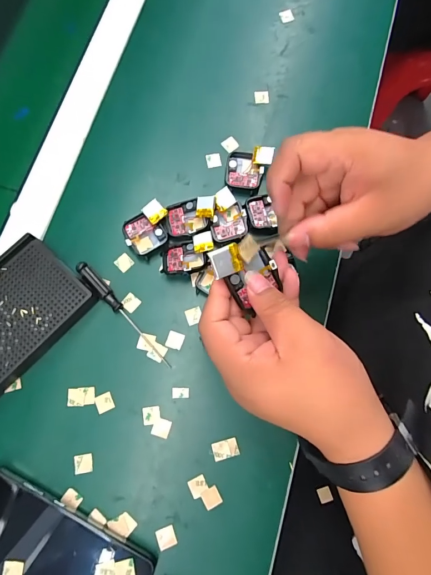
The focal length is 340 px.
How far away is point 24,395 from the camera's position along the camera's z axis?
317 millimetres

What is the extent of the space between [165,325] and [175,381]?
55 millimetres

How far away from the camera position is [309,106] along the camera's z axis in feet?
1.300

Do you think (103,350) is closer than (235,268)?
No

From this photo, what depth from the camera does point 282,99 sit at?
39.4 cm

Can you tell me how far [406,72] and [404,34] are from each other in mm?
163

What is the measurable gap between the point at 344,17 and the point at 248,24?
0.120 m

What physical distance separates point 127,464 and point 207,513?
83mm

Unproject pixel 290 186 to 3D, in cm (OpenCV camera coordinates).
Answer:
(5.1, -6.8, 22.9)

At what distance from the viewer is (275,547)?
0.991ft

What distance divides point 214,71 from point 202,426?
1.282 ft

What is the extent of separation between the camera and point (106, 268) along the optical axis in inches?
13.54

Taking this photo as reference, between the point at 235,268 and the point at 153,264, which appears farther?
the point at 153,264

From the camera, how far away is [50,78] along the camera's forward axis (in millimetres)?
392

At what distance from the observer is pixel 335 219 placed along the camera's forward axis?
23.1 cm

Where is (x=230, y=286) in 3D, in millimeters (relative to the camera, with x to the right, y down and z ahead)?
(10, -1, 242)

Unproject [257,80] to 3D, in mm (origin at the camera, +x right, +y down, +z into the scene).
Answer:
(50, -240, 398)

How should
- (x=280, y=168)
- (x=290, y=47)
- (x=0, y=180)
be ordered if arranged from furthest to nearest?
1. (x=290, y=47)
2. (x=0, y=180)
3. (x=280, y=168)

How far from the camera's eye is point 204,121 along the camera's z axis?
0.388 meters

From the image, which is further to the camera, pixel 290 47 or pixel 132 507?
pixel 290 47

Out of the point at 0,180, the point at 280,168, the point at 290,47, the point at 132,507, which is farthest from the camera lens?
the point at 290,47

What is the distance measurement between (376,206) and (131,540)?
0.329m

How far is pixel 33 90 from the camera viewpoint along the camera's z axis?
38.8cm
